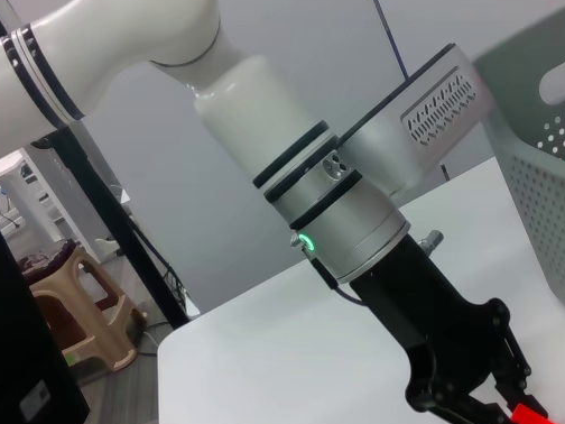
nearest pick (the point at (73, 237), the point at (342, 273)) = point at (342, 273)
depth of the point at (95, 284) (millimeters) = 2815
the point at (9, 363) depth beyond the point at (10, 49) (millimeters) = 481
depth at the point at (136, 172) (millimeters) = 865
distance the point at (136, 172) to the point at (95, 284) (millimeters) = 2064
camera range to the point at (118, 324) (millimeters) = 2530
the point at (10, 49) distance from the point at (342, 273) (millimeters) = 226
